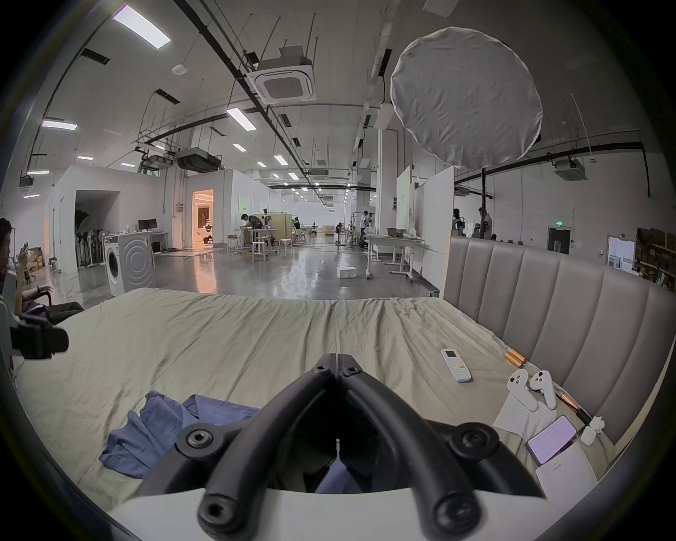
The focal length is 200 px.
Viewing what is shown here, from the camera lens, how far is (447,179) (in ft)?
7.586

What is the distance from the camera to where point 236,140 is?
5.847 meters

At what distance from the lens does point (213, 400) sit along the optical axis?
31.9 cm

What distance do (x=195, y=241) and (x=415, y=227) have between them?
731.3cm

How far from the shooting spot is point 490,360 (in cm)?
46.0

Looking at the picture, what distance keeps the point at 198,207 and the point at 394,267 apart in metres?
7.286

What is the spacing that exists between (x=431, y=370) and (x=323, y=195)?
7.171m

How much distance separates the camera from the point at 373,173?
6951 mm

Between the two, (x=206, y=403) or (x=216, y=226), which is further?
(x=216, y=226)

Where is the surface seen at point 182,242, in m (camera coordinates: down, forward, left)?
(-1.053, 5.940, 5.784)

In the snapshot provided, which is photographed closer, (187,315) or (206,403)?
(206,403)

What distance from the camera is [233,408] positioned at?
314 mm

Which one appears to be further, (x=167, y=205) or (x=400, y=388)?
(x=167, y=205)

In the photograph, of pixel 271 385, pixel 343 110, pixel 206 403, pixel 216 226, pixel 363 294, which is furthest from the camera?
pixel 216 226

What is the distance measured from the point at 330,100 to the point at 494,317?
669.3 cm

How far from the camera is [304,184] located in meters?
6.938

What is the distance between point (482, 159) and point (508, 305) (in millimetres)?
813

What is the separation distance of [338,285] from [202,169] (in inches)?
260.21

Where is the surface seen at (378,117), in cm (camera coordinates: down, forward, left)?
(-341.4, 356.3, -89.2)

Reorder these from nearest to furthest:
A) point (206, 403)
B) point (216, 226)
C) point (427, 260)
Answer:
point (206, 403) < point (427, 260) < point (216, 226)

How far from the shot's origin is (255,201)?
7009mm

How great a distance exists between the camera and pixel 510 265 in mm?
539

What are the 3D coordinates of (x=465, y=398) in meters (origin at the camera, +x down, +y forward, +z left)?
(0.300, 0.345, -0.298)
